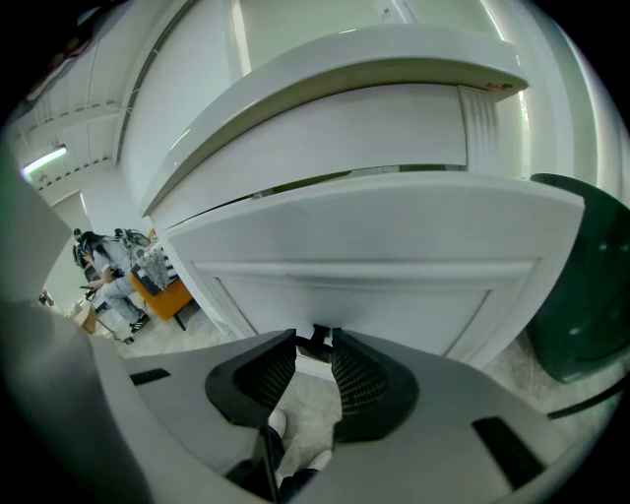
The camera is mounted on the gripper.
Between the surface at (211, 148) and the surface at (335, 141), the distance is 0.19 m.
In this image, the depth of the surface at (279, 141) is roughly 0.16 m.
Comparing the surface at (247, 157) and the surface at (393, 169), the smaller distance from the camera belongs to the surface at (393, 169).
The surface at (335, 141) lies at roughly 0.14 m from the camera.
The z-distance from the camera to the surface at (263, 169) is 0.19 m.
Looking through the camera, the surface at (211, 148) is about 0.17 m away.
